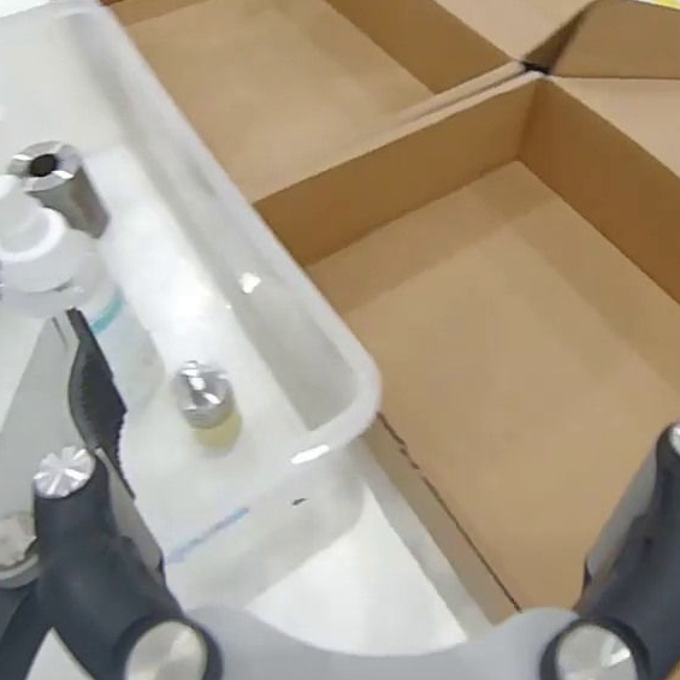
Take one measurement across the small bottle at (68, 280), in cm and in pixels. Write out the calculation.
Actual span ≈ 3.2 cm
Opposite edges: (39, 315), (96, 249)
Span in pixels = √((96 - 39)² + (315 - 249)²) = 87 px
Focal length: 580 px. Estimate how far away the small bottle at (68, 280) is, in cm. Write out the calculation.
Distance = focal length · actual span / span in pixels = 580 · 3.2 / 87 = 21.3 cm
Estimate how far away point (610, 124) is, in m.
0.340
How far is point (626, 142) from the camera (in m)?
0.336
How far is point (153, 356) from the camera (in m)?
0.293
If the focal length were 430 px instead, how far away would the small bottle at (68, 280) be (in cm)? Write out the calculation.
Distance = focal length · actual span / span in pixels = 430 · 3.2 / 87 = 15.8 cm
